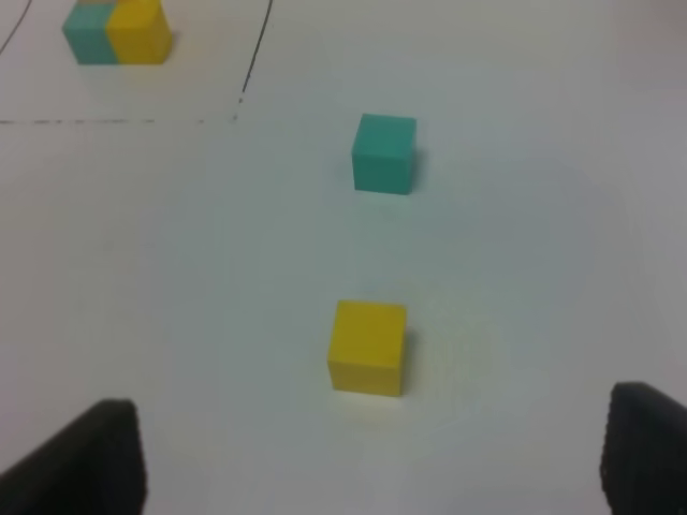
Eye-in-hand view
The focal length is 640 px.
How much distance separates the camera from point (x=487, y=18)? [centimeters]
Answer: 54.7cm
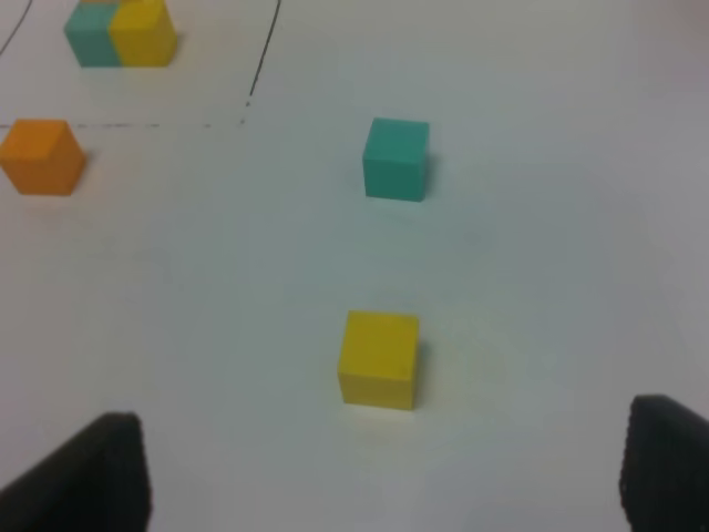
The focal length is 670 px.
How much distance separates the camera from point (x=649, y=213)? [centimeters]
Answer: 40.9cm
